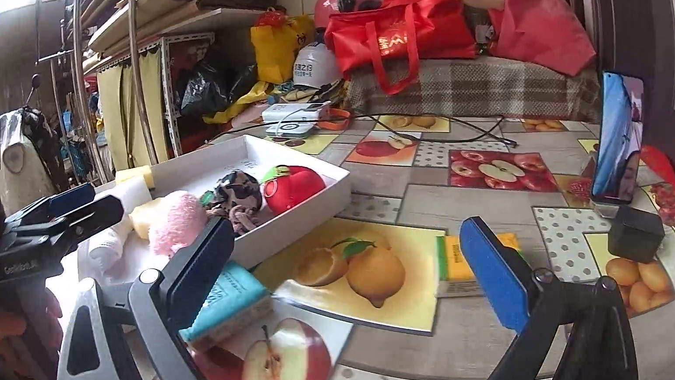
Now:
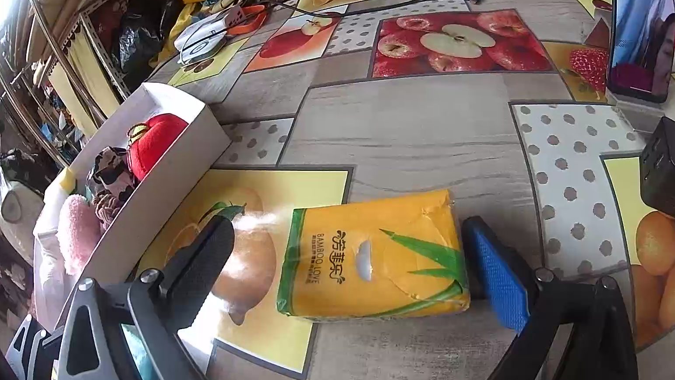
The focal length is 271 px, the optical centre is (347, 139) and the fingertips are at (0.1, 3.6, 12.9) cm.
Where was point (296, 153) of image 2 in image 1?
[408, 218]
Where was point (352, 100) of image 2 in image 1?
[440, 195]
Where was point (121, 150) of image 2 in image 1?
[252, 178]
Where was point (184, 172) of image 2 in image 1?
[323, 212]
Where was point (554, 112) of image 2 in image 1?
[557, 212]
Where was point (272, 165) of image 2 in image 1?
[391, 222]
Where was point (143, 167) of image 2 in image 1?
[291, 197]
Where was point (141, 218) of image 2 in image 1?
[286, 232]
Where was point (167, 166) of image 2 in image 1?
[316, 203]
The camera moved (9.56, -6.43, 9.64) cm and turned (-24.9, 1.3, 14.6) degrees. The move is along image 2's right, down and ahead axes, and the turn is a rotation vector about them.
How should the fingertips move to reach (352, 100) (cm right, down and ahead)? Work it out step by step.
Same point in image 1: (440, 195)
Lens distortion: too large to triangulate
Depth by eye ≈ 20.2 cm
Right of the camera = (x - centre x) · depth / focal length = (352 - 347) · 20.2 / 271 = 0.4 cm
Down from the camera = (y - centre y) · depth / focal length = (100 - 139) · 20.2 / 271 = -2.9 cm
From the fingertips = (right, down, depth) - fingertips = (0.4, -2.9, 20.2) - (0.1, 3.6, 12.9) = (0.3, -6.5, 7.3) cm
Between the fingers? no
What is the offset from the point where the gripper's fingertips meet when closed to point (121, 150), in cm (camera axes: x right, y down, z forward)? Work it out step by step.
Same point in image 1: (252, 178)
Lens distortion: too large to triangulate
Depth by eye ≈ 18.5 cm
Right of the camera ≈ -20.7 cm
Down from the camera ≈ 1.0 cm
From the fingertips = (right, down, depth) - fingertips = (-20.7, 1.0, 18.5) - (0.1, 3.6, 12.9) = (-20.8, -2.6, 5.6) cm
Between the fingers? no
